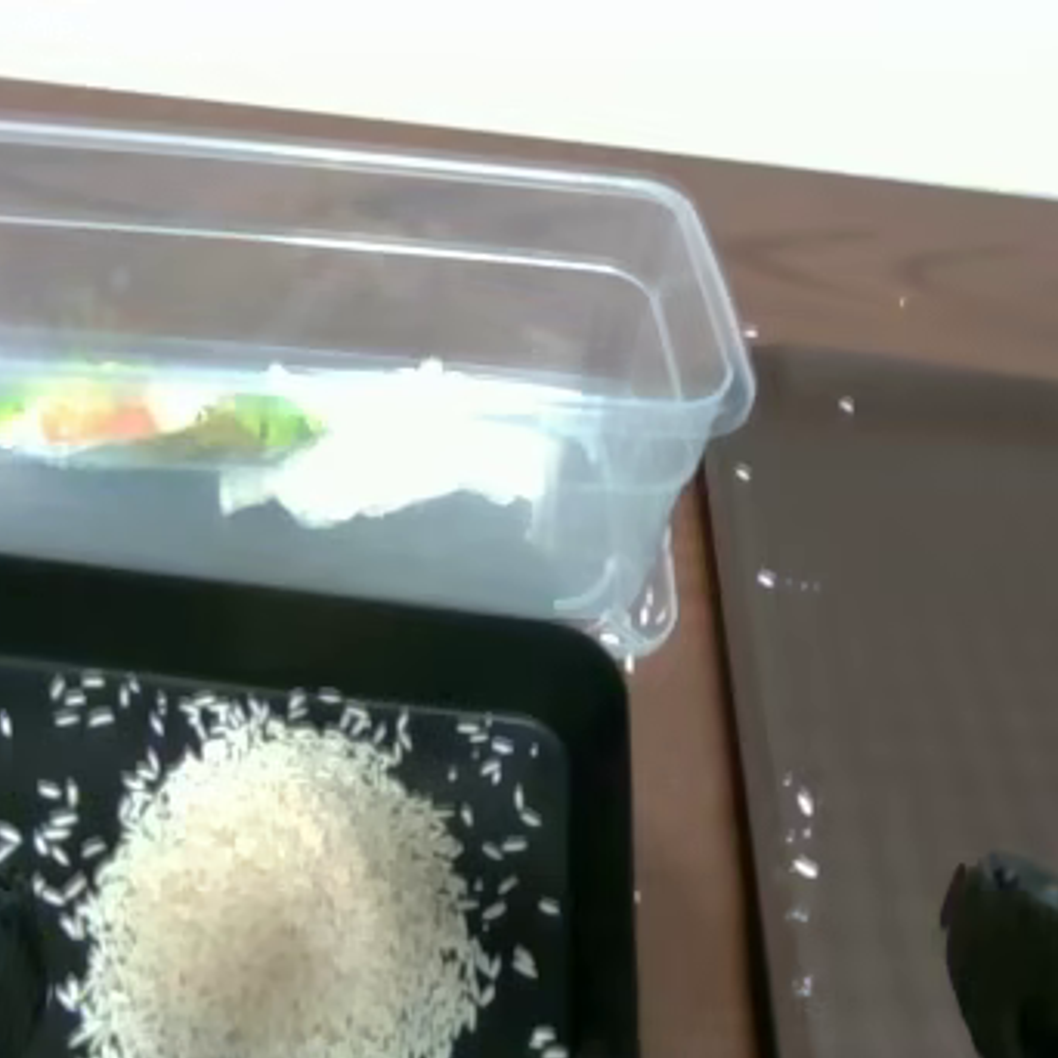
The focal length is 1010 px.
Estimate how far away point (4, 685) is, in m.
0.308
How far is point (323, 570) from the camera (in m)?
0.317
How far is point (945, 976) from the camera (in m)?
0.283
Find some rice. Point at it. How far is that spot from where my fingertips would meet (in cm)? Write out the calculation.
Where the fingertips would meet: pixel (480, 914), depth ~ 9.5 cm
Rice: pixel (286, 985), depth ~ 25.9 cm
Forward = object depth - fingertip depth = 25.9 - 9.5 = 16.4 cm
Right of the fingertips ~ -5.2 cm
Down from the fingertips ~ 7.7 cm
Distance = sqrt(forward**2 + right**2 + down**2) = sqrt(16.4**2 + (-5.2)**2 + 7.7**2) = 18.8 cm
